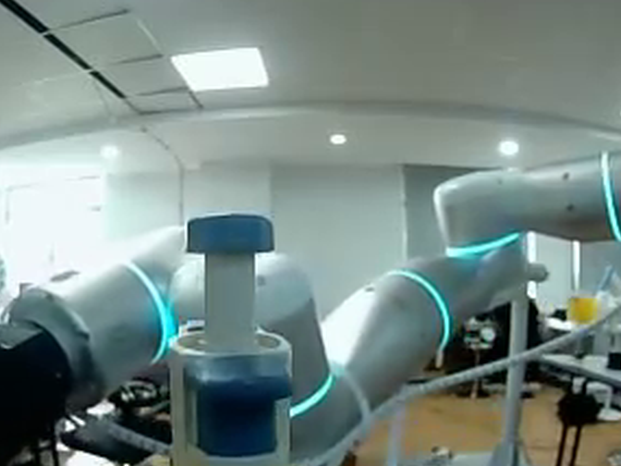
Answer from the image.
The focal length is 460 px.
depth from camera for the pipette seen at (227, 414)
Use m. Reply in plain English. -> Looking through the camera, the pipette seen at (227, 414) is about 0.08m away.
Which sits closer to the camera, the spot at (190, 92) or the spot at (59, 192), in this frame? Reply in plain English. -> Out of the spot at (190, 92) and the spot at (59, 192), closest to the camera is the spot at (190, 92).
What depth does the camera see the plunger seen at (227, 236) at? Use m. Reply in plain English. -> The scene depth at the plunger seen at (227, 236) is 0.09m.
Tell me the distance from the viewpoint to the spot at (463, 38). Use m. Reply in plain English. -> The spot at (463, 38) has a depth from the camera of 2.70m.
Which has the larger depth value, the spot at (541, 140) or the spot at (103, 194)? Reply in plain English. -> Between the spot at (541, 140) and the spot at (103, 194), the more distant from the lens is the spot at (103, 194).
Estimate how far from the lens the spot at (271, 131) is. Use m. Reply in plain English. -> The camera sees the spot at (271, 131) at a depth of 4.28m.
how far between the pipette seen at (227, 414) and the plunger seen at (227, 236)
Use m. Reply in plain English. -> Measured in 3D, the distance from the pipette seen at (227, 414) to the plunger seen at (227, 236) is 0.03m.
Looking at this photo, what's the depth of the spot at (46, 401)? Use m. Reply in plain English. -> The camera sees the spot at (46, 401) at a depth of 0.22m.
